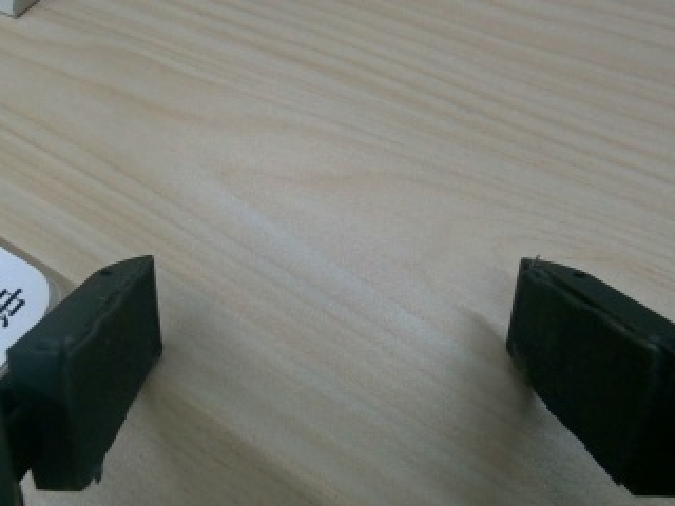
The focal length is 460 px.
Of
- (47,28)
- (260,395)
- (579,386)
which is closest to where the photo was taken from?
(579,386)

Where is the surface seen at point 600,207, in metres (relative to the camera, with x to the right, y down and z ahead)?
(0.069, -0.012, 0.127)

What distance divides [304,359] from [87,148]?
0.087 m

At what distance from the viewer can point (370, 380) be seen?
10.0 cm

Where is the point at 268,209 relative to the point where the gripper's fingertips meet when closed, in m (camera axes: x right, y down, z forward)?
(-0.016, -0.018, 0.006)

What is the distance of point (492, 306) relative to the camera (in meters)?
0.110

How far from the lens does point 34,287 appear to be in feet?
0.325

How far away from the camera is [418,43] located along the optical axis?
156mm

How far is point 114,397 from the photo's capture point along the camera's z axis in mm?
67

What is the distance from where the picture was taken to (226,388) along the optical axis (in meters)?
0.096

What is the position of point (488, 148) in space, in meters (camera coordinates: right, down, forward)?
(0.042, -0.030, 0.135)

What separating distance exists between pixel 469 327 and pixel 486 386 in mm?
13

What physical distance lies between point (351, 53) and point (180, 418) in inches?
4.79

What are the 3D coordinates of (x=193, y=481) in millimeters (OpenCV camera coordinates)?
(-28, 45, 87)

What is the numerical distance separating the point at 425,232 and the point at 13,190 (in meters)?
0.110

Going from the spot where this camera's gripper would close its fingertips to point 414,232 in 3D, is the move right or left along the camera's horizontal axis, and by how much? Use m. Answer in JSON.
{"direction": "right", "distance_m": 0.022}

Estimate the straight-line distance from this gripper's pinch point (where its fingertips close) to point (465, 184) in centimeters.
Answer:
4.7

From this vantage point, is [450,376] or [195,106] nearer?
[450,376]

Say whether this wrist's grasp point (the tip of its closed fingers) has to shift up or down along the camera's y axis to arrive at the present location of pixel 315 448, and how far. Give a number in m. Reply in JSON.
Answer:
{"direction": "down", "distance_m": 0.033}

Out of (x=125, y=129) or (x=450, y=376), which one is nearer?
(x=450, y=376)

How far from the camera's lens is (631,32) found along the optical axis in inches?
6.53

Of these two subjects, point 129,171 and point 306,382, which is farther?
point 129,171

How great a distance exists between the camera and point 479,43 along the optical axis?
0.158m

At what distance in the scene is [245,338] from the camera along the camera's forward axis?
0.102 m

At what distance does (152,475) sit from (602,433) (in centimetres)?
7.8

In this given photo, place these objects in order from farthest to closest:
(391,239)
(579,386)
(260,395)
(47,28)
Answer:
(47,28), (391,239), (260,395), (579,386)

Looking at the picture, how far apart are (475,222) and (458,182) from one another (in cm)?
1.3
